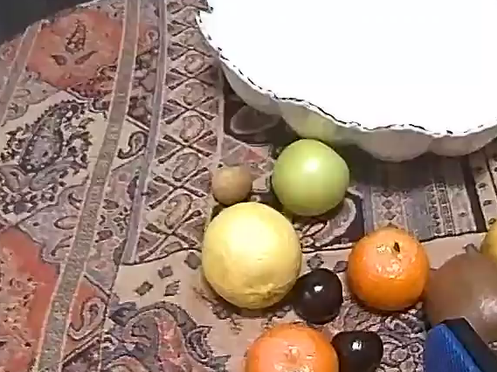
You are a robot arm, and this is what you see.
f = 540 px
Q: Give me the width of the big lemon located at [250, 244], please. Reply in plain English.
A: Around 51 mm, I'd say.
Q: Figure out whether the green apple or the white scalloped bowl is nearer the camera. Reply in plain English.
A: Going with the green apple.
Q: Find the distance between the big lemon located at [250, 244] and the camera. Reply in plain English.
A: About 271 mm.
Q: How far from the green apple located at [307, 172] is the white scalloped bowl located at [298, 31]? Reply in plain English.
A: My estimate is 199 mm.
